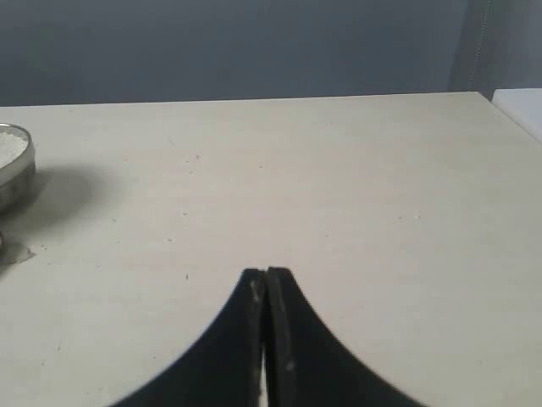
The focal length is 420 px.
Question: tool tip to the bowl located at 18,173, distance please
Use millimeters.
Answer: 378

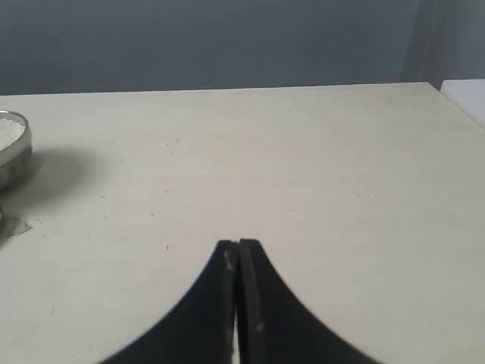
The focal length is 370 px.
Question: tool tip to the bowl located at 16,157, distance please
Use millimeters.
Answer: 380

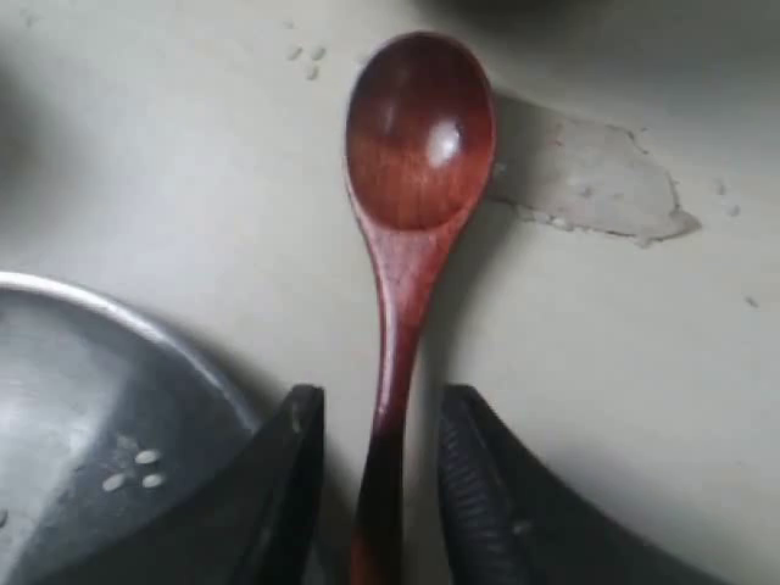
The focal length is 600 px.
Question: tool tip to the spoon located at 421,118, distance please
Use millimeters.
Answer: 77

